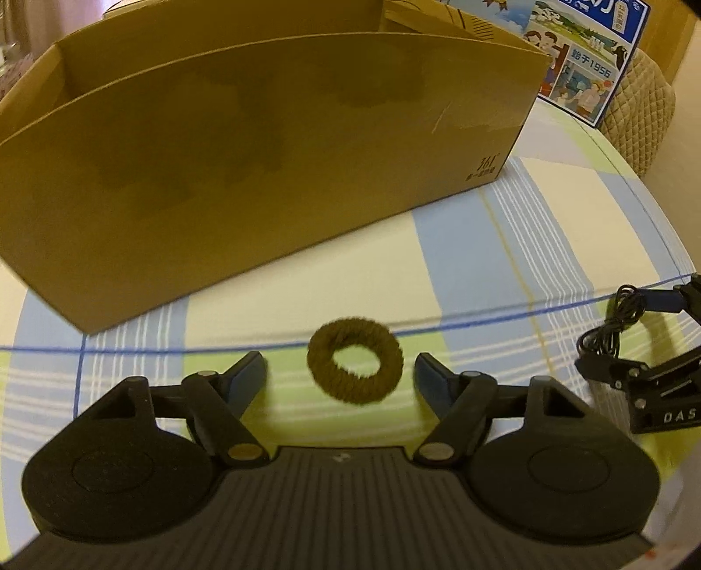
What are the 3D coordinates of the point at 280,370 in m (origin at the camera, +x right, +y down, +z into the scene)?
(-0.032, 0.046, 0.161)

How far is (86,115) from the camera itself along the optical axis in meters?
0.069

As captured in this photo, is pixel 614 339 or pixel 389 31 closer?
pixel 614 339

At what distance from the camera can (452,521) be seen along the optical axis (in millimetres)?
41

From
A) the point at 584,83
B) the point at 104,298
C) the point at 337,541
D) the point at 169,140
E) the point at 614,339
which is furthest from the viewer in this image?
the point at 584,83

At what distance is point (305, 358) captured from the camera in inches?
6.55

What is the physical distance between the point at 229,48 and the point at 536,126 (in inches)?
16.64

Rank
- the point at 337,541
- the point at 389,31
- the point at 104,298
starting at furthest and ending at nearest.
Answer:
the point at 389,31 → the point at 104,298 → the point at 337,541

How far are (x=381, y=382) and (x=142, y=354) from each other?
0.131 metres

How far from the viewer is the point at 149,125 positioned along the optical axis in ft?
0.283

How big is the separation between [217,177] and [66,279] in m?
0.088

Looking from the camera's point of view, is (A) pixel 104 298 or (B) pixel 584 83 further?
(B) pixel 584 83

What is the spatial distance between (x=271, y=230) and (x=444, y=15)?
0.245 m

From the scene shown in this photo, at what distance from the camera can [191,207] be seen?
12.6 cm

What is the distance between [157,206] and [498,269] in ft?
0.683

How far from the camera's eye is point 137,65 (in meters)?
0.199

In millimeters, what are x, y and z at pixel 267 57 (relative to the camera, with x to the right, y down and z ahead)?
(-25, -75, 90)

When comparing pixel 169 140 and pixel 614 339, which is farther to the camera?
pixel 614 339

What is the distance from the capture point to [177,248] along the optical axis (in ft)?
0.460

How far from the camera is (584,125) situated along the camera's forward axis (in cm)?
40.0

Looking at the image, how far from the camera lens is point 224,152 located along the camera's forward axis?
11.4 centimetres

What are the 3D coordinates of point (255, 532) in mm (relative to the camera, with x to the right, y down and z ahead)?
(-14, 40, 39)

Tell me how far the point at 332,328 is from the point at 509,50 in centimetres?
18.7
